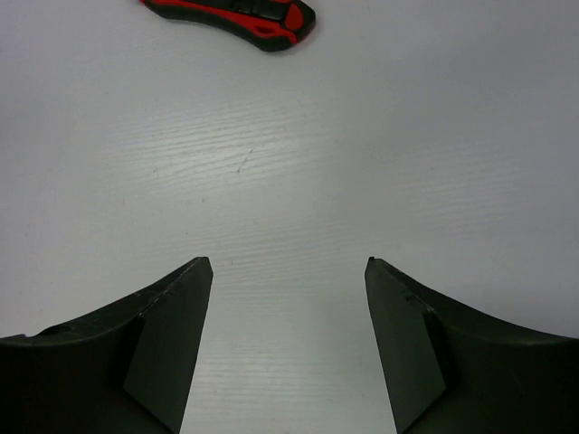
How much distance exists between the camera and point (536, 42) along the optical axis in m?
0.219

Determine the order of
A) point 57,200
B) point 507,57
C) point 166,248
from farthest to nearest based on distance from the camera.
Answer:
point 57,200, point 166,248, point 507,57

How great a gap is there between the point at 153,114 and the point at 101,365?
25.0 centimetres

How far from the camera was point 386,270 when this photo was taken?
0.396ft

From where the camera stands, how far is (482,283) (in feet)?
0.735

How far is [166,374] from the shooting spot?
98 mm

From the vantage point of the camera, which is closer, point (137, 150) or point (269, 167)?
point (269, 167)

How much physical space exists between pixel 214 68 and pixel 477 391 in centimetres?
26.6

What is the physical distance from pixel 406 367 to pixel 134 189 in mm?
250

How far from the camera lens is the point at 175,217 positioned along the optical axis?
27.5cm

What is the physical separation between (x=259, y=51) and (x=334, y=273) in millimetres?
170

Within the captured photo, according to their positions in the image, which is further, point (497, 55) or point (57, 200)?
point (57, 200)

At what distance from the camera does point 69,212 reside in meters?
0.298

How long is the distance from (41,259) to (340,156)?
267 millimetres

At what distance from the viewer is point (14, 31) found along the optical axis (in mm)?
313

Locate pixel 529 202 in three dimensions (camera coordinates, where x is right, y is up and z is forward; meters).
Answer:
(0.151, 0.008, 0.219)

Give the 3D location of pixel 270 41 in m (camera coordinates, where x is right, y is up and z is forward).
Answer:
(-0.011, 0.121, 0.245)

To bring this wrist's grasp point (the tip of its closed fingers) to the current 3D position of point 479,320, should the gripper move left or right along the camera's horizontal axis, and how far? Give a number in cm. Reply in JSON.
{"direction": "right", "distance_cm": 4.3}

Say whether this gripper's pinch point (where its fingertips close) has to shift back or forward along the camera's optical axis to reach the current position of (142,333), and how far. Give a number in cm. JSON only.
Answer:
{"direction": "back", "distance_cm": 6.7}

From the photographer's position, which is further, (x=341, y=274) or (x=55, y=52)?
(x=55, y=52)

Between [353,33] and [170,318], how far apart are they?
22.6cm

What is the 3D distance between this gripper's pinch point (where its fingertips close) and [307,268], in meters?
0.104

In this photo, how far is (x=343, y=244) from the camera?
9.63 inches

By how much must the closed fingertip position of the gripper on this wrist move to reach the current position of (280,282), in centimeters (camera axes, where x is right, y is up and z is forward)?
(-0.4, -2.7, 10.6)

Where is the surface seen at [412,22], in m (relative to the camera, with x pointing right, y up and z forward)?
(0.085, 0.129, 0.236)

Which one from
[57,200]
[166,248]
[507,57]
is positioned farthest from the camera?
[57,200]

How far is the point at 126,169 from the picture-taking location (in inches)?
11.22
